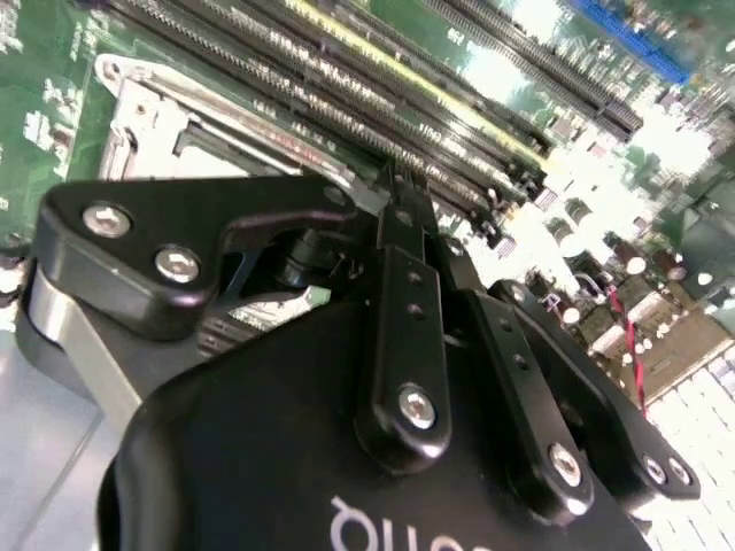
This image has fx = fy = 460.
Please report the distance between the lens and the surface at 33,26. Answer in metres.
around 0.135 metres
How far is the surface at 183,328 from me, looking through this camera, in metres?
around 0.074 metres
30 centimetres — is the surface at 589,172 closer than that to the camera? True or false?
true
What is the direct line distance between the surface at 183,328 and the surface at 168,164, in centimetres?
around 9.6 centimetres
